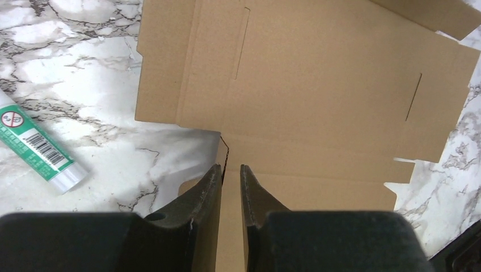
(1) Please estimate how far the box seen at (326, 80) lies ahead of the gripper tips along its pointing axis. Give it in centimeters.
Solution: 8.7 centimeters
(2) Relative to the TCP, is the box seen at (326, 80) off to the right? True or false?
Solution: true
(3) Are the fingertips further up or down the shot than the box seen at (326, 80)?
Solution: down
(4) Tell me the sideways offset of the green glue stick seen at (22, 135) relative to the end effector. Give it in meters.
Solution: left 0.124 meters
